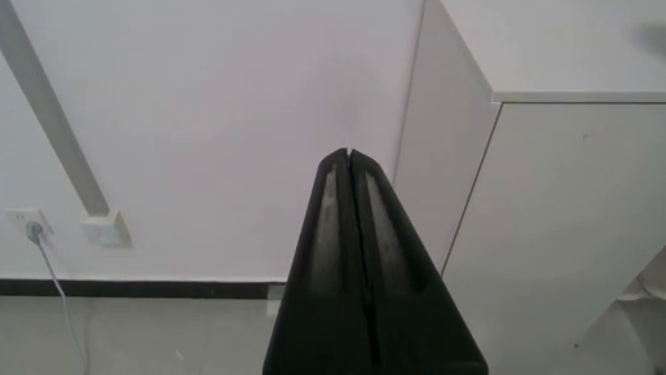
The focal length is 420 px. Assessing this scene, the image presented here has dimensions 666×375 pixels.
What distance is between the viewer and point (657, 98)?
33.7 cm

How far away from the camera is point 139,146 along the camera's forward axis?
2.173 ft

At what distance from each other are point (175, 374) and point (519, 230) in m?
0.733

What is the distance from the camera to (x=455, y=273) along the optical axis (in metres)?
0.485

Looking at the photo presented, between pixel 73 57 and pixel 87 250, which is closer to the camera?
pixel 73 57

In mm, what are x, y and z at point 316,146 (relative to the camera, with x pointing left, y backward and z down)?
(28, -682, -65)

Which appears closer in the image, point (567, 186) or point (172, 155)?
point (567, 186)

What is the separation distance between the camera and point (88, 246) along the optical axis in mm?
818

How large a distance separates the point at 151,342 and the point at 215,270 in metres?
0.199

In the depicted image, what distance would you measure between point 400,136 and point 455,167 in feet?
0.868

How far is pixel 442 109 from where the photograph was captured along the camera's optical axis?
452 millimetres

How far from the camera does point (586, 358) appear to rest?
0.786 m

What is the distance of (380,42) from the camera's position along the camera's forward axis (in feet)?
1.867

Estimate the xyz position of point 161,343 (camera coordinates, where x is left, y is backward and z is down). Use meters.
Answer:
(0.364, -0.877, 0.330)

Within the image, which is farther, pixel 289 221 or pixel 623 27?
pixel 289 221

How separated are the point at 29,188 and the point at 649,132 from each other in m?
0.868

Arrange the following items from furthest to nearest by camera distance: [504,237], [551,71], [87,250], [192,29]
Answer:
[87,250]
[192,29]
[504,237]
[551,71]

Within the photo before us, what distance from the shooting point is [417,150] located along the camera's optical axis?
0.574m

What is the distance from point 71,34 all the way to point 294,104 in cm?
31.0

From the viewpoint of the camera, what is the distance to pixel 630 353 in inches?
31.14

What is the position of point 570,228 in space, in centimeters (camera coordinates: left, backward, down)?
(-24.3, -44.1, 4.2)

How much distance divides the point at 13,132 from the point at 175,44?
31.5cm

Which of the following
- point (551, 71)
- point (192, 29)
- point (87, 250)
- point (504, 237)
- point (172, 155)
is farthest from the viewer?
point (87, 250)
